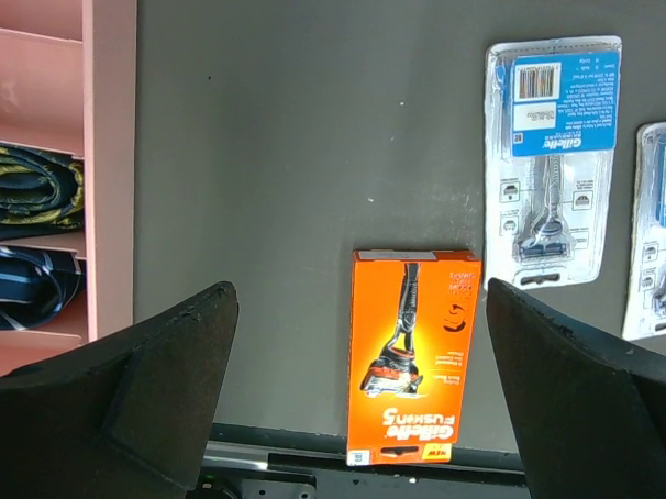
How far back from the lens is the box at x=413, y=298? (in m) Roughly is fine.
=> 0.34
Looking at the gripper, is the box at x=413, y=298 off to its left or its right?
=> right
